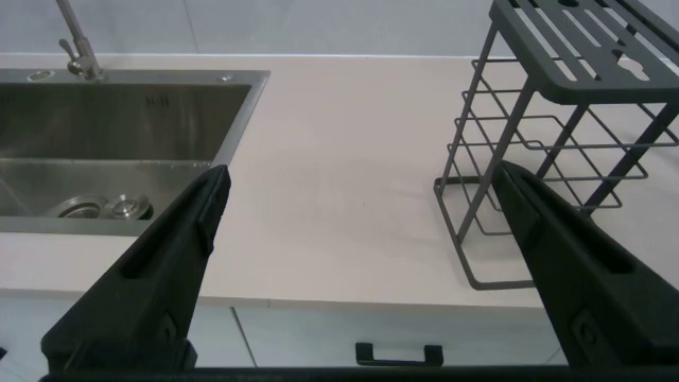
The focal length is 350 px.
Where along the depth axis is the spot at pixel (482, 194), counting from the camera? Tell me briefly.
29.9 cm.
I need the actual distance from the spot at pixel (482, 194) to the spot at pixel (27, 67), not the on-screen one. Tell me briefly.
Around 84.9 cm, point to point.
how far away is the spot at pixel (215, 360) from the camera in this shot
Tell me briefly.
Its depth is about 42.8 cm.
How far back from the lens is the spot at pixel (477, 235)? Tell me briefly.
Roughly 35.5 cm from the viewpoint.
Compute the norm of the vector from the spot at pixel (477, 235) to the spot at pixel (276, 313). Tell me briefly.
21.9 cm
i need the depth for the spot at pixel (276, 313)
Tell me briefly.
Roughly 33.9 cm from the viewpoint.
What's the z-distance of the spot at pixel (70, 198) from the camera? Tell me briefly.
60.9 cm.
